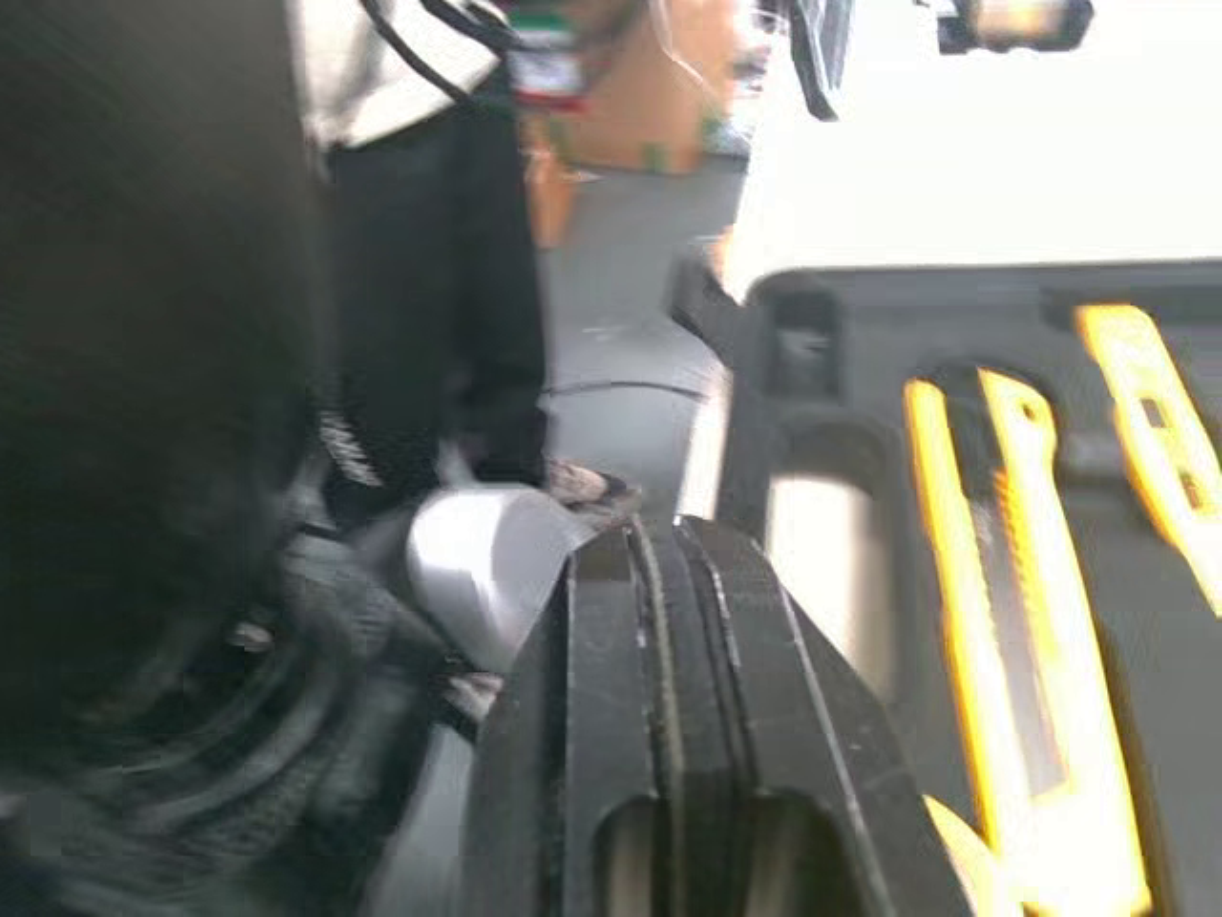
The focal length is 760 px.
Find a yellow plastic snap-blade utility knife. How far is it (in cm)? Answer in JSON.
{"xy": [1045, 763], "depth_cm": 13.2}
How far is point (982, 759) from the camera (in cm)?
13.6
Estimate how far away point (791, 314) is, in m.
0.246
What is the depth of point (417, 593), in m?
0.345
